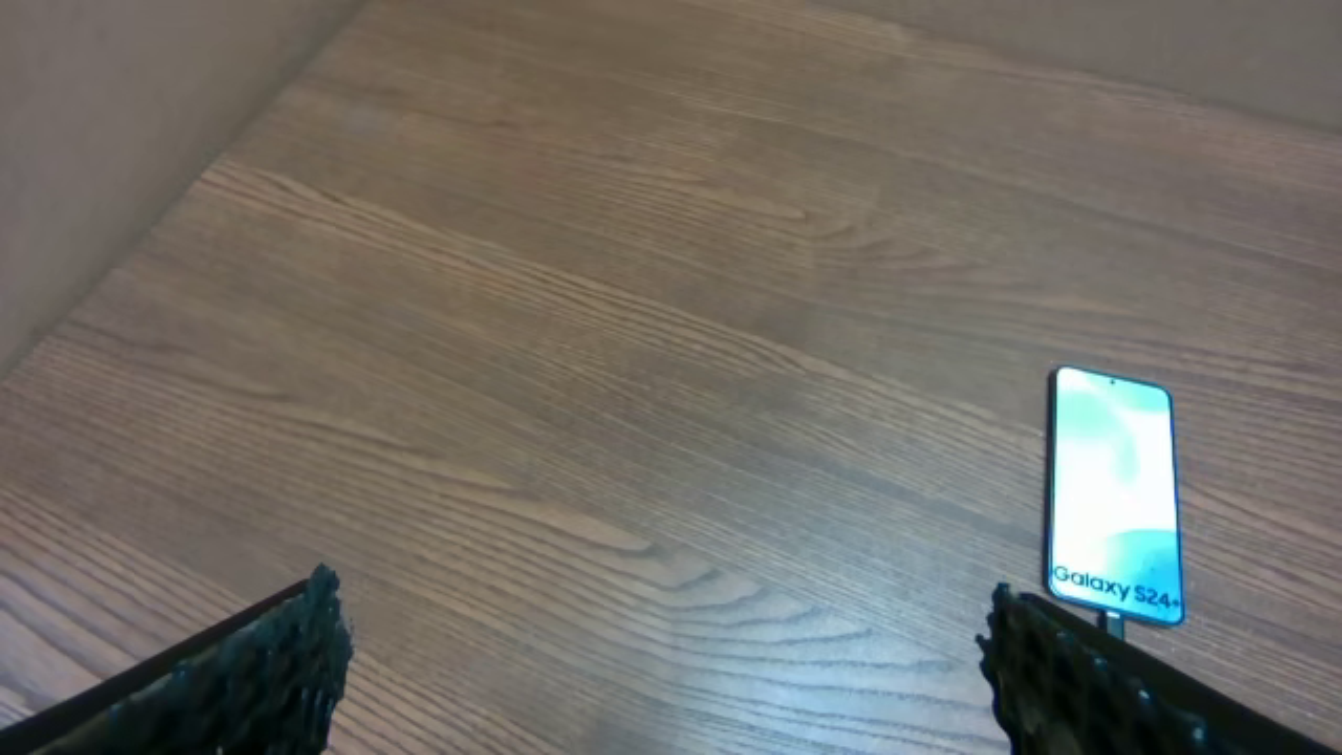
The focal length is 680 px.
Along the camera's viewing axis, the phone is 40.4 cm out.
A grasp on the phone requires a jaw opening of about 7.9 cm.
